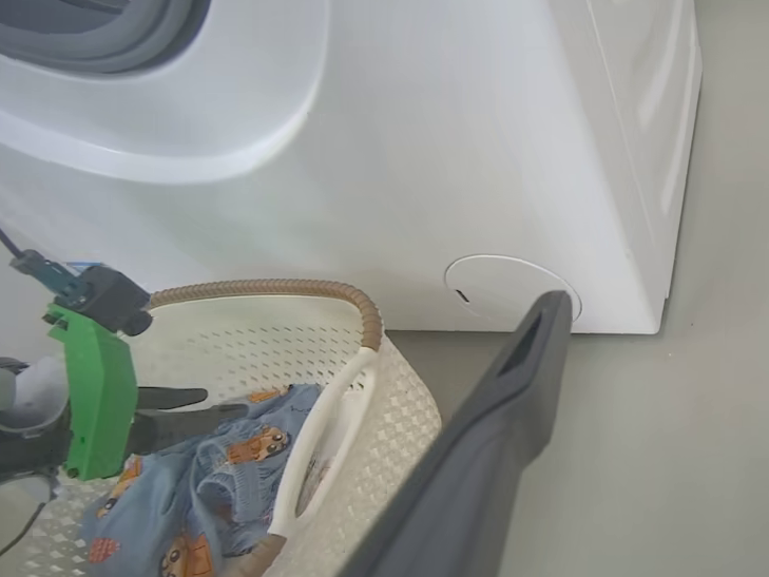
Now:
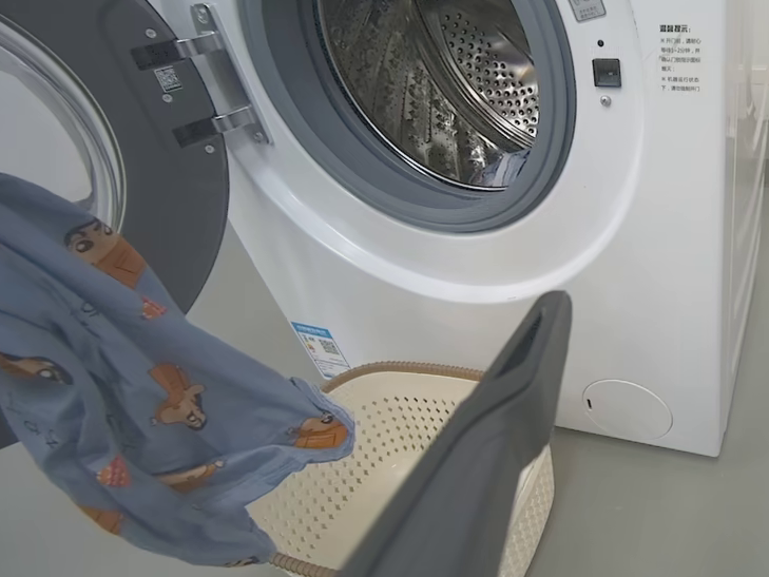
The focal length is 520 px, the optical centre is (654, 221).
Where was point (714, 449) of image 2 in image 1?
[651, 324]
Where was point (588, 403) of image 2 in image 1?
[460, 295]
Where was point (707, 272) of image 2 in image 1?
[530, 34]
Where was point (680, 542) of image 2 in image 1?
[618, 456]
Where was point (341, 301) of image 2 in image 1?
[83, 221]
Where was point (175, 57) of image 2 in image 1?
out of view
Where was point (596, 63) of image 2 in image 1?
out of view
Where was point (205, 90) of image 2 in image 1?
out of view
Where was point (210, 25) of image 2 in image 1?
out of view
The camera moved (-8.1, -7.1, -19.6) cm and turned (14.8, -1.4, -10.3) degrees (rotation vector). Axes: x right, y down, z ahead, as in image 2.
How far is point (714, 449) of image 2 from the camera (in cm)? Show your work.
In image 1: (651, 324)
Lens distortion: small
Corrected for the turn = (651, 324) rotated by (-14.8, 1.4, 10.3) degrees = (631, 473)
Disparity in x = 631 - 714 = -83 px
Pixels from centre = 631 - 654 = -23 px
Depth = (focal length * move right - pixels from centre * move ahead) / disparity = (520 * (-8.1) - (-23) * (-19.6)) / (-83) = (-4212 - 450.8) / (-83) = -4662.8 / (-83) = 56.2 cm
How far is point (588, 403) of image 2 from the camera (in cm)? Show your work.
In image 1: (460, 295)
Lens distortion: small
Corrected for the turn = (460, 295) rotated by (-14.8, 1.4, 10.3) degrees = (439, 400)
Disparity in x = 439 - 588 = -149 px
Pixels from centre = 439 - 654 = -215 px
Depth = (focal length * move right - pixels from centre * move ahead) / disparity = (520 * (-8.1) - (-215) * (-19.6)) / (-149) = (-4212 - 4214) / (-149) = -8426 / (-149) = 56.6 cm
